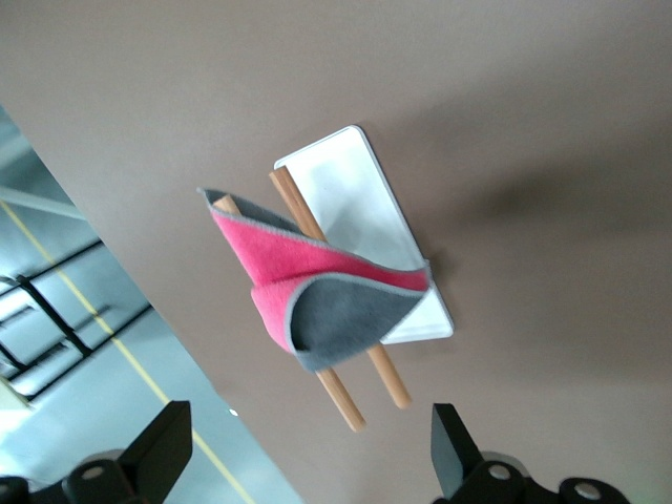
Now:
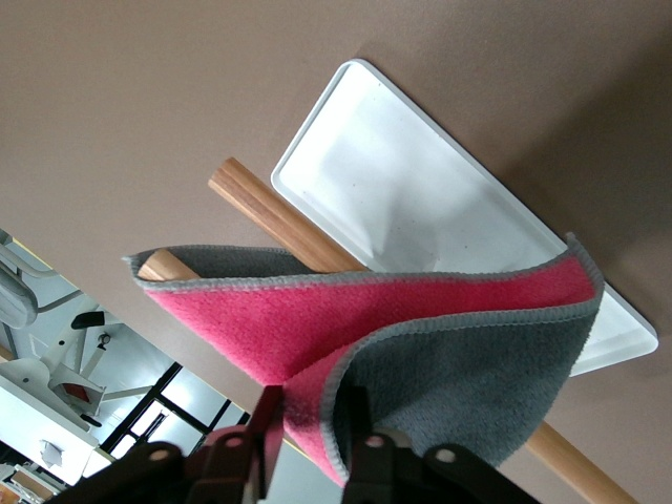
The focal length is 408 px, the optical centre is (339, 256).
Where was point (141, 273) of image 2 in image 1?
[216, 204]
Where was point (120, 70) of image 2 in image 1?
[195, 48]
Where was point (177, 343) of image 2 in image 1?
[128, 246]
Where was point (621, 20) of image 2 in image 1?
[480, 172]
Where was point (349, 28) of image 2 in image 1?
[359, 108]
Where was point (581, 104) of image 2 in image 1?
[454, 200]
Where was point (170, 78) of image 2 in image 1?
[232, 72]
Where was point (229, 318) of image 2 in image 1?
[253, 243]
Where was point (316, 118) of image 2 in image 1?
[319, 143]
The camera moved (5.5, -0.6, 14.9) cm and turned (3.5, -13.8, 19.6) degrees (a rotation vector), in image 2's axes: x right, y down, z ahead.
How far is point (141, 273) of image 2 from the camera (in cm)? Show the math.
Match in image 1: (216, 204)
Lens distortion: small
Without the rotation = (216, 204) rotated by (-3.5, 13.8, -19.6) degrees = (311, 256)
Shift in x = 311 - 141 = 170 px
Pixels from centre = 311 - 339 = -28 px
Depth = (focal length * move right - pixels from centre * move ahead) / shift = (408 * 5.5 - (-28) * 14.9) / 170 = (2244 - (-417.2)) / 170 = 2661.2 / 170 = 15.7 cm
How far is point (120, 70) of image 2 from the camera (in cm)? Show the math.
Match in image 1: (195, 48)
Lens distortion: small
Without the rotation = (195, 48) rotated by (-3.5, 13.8, -19.6) degrees = (248, 129)
Shift in x = 248 - 120 = 128 px
Pixels from centre = 248 - 339 = -91 px
Depth = (focal length * move right - pixels from centre * move ahead) / shift = (408 * 5.5 - (-91) * 14.9) / 128 = (2244 - (-1355.9)) / 128 = 3599.9 / 128 = 28.1 cm
